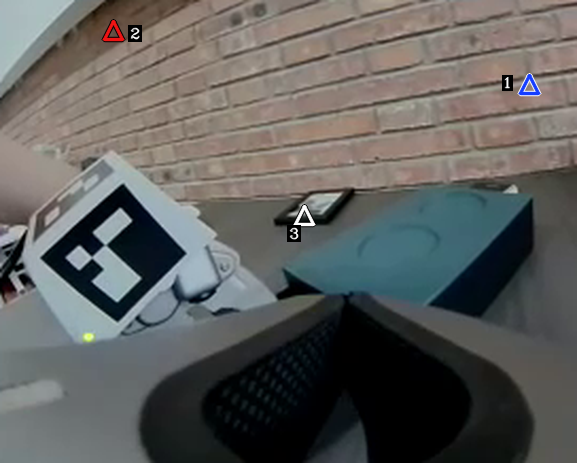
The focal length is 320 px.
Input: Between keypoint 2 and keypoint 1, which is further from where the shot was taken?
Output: keypoint 2
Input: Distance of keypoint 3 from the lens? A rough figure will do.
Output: roughly 60 cm
